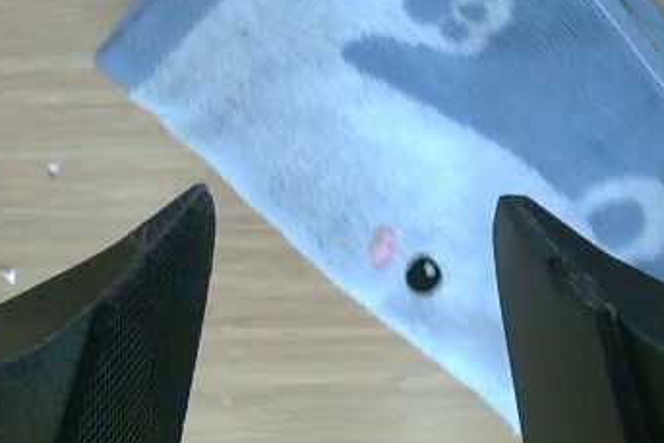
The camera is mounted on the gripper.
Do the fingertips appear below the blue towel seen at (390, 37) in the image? yes
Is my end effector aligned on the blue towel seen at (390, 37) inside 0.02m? no
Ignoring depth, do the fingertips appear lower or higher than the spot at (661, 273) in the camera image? higher
